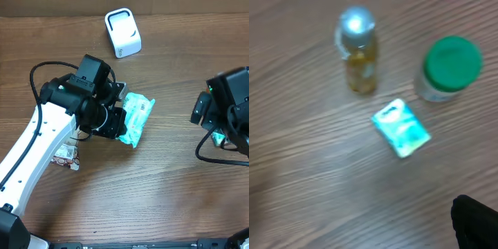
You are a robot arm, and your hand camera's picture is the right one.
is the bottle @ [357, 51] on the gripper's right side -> Yep.
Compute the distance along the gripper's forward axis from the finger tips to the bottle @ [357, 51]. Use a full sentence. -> Ignoring sideways offset, the bottle @ [357, 51] is ahead of the fingertips along the approach axis by 16.4 centimetres.
